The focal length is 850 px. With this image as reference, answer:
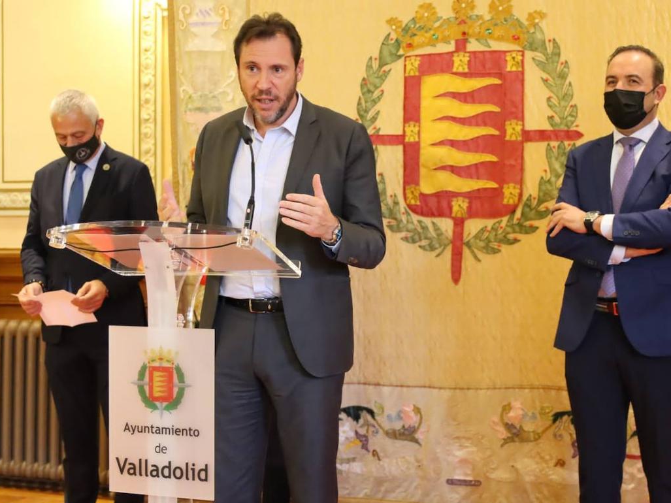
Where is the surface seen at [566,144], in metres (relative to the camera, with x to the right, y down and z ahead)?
(0.98, -0.46, 3.61)

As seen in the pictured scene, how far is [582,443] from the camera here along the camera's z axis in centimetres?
273

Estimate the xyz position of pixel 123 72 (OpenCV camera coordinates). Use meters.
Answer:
(-1.07, -0.90, 4.26)

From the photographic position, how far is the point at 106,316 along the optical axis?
10.5 ft

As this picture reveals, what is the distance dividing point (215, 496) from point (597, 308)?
1327 millimetres

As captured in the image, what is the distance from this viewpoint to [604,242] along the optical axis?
263cm

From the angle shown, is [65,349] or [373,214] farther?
[65,349]

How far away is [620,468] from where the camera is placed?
2720 millimetres

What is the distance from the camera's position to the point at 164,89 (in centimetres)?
420

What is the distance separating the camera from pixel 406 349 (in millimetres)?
3791

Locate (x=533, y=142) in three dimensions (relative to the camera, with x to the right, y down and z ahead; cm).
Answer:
(85, -47, 364)

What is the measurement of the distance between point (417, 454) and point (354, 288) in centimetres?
79

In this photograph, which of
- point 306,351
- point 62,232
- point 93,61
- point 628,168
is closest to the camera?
point 62,232

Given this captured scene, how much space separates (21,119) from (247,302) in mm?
2631

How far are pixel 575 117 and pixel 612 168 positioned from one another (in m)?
0.85

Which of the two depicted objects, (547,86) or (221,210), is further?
(547,86)

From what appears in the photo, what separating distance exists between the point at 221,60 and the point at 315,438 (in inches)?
85.6

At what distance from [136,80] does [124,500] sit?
2077mm

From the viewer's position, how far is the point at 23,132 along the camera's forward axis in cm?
445

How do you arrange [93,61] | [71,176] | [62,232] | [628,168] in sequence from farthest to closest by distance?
[93,61] → [71,176] → [628,168] → [62,232]

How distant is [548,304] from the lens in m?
3.64

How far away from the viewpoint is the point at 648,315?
8.50ft
